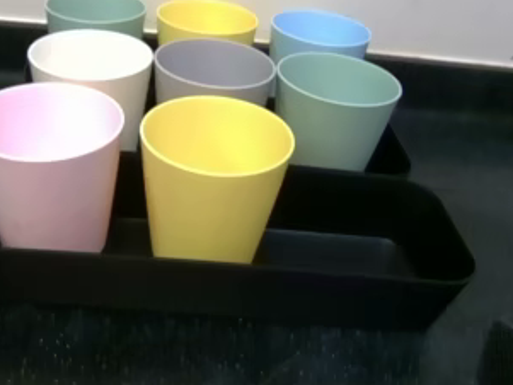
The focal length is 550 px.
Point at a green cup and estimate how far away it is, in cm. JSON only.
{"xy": [340, 121], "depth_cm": 31.2}
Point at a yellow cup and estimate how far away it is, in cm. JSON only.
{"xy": [219, 143], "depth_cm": 30.3}
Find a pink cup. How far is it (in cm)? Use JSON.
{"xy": [40, 126], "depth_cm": 29.4}
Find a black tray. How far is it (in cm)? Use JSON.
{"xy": [355, 246], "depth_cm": 33.7}
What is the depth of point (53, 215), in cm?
25.5
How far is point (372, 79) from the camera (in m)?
0.356
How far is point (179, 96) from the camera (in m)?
0.320
